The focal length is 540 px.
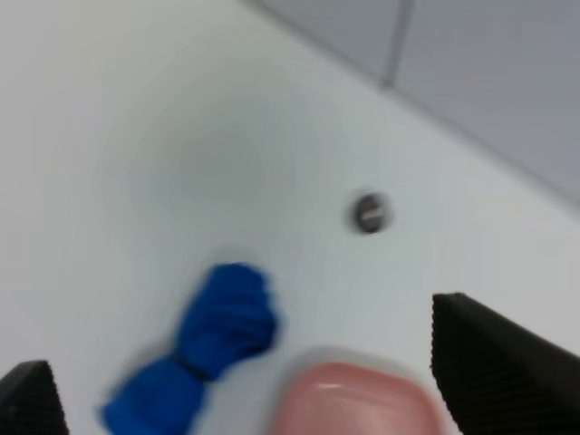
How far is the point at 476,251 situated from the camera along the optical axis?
449 mm

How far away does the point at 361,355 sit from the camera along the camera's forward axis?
0.43 metres

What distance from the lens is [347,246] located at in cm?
46.3

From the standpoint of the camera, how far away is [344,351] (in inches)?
16.98

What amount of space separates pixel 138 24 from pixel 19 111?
145 millimetres

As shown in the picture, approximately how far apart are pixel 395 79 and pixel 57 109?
0.32 m

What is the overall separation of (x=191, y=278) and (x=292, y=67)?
0.22m

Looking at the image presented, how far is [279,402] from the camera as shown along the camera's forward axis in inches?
16.42

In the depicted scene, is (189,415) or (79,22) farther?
(79,22)

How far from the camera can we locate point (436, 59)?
0.45 metres

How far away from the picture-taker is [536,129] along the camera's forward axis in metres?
0.43

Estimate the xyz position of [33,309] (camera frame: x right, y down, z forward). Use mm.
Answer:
(-208, 73, 451)

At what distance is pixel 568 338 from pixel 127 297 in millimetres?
349

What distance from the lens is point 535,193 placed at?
45.9 centimetres

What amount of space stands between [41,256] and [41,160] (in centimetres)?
9.2

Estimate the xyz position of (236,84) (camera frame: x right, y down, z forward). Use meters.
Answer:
(-0.049, -0.131, 0.528)

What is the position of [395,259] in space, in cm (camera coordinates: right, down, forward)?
(9.0, 3.2, 45.5)

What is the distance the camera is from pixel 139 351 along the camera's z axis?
43.8 cm

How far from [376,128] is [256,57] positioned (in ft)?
0.46
